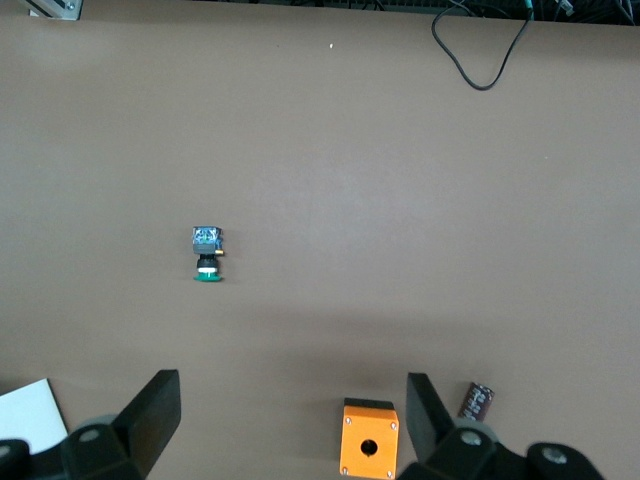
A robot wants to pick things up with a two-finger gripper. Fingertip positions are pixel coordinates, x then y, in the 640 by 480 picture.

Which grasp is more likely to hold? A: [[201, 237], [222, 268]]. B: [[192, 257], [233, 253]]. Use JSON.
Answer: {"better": "B", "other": "too_narrow"}

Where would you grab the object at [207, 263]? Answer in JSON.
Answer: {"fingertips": [[192, 254], [232, 252]]}

